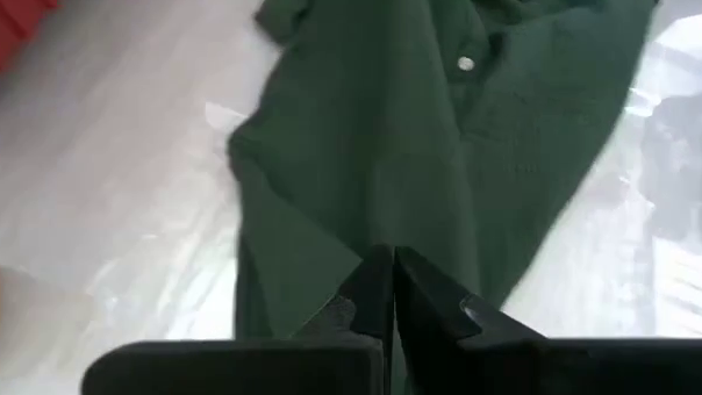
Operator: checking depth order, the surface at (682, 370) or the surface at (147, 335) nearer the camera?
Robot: The surface at (682, 370)
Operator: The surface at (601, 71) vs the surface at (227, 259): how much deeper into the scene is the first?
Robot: Approximately 8.4 cm
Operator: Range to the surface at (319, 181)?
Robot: Approximately 29.8 cm
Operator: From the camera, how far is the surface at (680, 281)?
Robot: Approximately 32.9 cm
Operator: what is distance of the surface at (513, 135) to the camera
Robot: Approximately 33.1 cm
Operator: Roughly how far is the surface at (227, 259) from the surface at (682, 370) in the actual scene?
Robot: Approximately 27.4 cm
